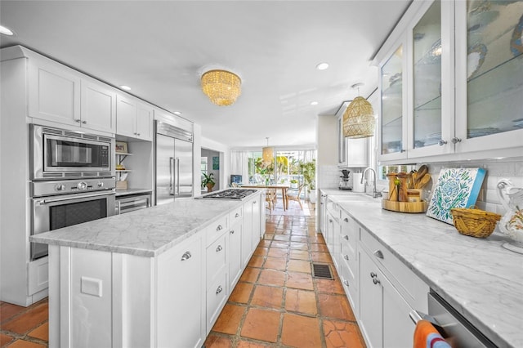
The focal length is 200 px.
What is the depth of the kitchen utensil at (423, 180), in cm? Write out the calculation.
Edges: (428, 173), (417, 188)
Actual size: about 16.3 cm
Size in the image = sqrt((428 - 417)^2 + (188 - 173)^2) = 19 px
Distance from the camera = focal length * actual size / size in the image = 200 * 16.3 / 19 = 171.6 cm
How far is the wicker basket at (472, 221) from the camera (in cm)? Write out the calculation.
Edges: (450, 210), (499, 220)
Actual size: about 24.2 cm
Size in the image = sqrt((499 - 450)^2 + (220 - 210)^2) = 50 px
Distance from the camera = focal length * actual size / size in the image = 200 * 24.2 / 50 = 96.8 cm
